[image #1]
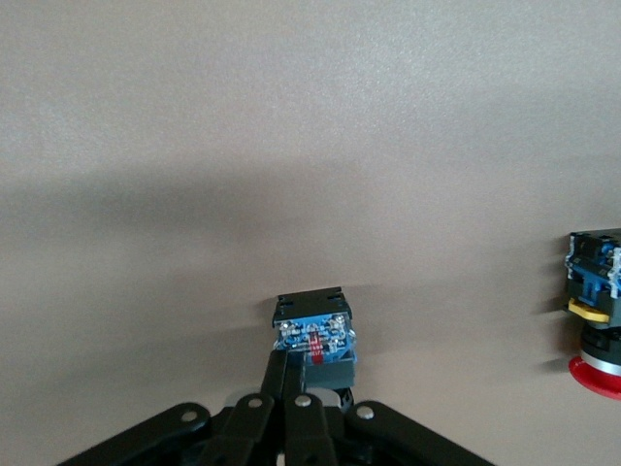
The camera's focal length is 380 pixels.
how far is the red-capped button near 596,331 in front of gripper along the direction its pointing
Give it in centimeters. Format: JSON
{"answer_cm": 1.3}
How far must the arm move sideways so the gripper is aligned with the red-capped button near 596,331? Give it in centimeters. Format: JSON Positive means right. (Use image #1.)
{"right_cm": 14.6}
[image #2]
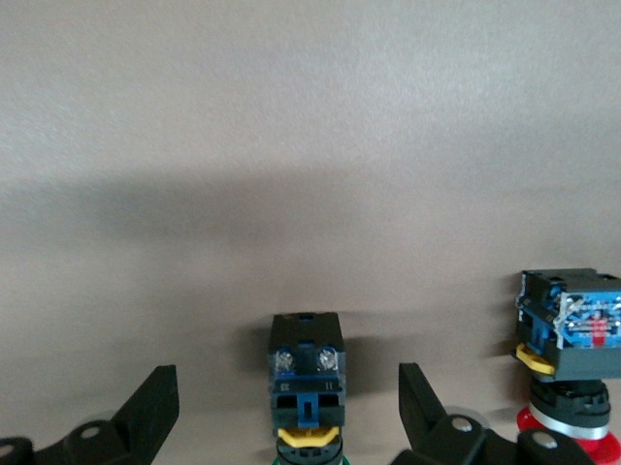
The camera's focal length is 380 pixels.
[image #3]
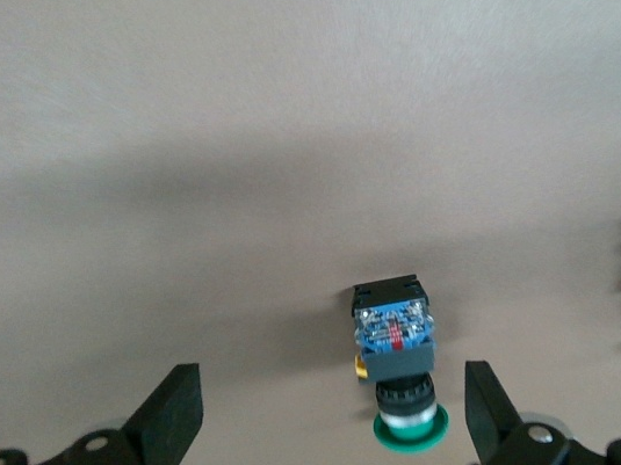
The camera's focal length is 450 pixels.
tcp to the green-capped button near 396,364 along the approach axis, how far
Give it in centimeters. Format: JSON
{"answer_cm": 3.7}
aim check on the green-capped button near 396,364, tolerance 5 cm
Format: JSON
{"answer": true}
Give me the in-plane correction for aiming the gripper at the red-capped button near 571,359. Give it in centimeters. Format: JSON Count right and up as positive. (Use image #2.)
{"right_cm": 11.1, "up_cm": 1.3}
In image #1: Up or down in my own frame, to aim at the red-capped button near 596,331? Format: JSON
{"answer": "up"}
